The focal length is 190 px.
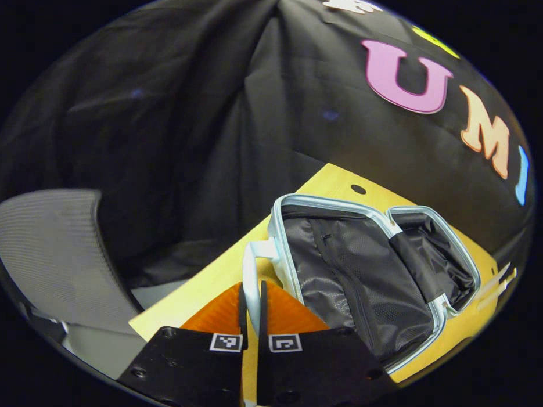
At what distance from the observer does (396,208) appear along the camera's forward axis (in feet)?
1.137

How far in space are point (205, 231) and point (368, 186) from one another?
2.237 feet

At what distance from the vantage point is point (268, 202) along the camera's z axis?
33.18 inches

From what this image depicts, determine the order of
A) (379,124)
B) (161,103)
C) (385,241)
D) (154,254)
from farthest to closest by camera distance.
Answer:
(154,254) → (379,124) → (161,103) → (385,241)

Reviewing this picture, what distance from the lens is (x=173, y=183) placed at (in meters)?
0.558

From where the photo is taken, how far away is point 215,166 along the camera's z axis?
0.658 m

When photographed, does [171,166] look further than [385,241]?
Yes

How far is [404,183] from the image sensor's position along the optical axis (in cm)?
52.5

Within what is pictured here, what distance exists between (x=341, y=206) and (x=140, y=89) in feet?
1.740

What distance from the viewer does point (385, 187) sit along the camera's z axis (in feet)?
1.888

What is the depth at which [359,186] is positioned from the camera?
557 mm

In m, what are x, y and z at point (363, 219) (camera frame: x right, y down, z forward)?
(0.162, 0.031, 0.296)

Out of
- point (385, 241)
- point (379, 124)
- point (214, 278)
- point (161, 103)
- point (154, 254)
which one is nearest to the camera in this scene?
point (214, 278)

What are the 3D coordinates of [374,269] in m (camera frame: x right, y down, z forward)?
(0.149, 0.104, 0.221)

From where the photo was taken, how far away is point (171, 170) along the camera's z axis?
525mm

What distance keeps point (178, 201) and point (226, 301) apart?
23.58 inches

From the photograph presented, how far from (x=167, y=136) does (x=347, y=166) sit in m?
0.600

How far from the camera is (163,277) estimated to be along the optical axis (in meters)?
0.659

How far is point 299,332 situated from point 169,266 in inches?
31.26

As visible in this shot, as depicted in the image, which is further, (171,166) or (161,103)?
(171,166)

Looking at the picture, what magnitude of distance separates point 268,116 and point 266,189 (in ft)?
1.140

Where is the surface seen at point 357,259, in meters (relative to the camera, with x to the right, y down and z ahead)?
(0.124, 0.090, 0.234)

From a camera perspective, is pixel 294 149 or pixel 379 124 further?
pixel 294 149
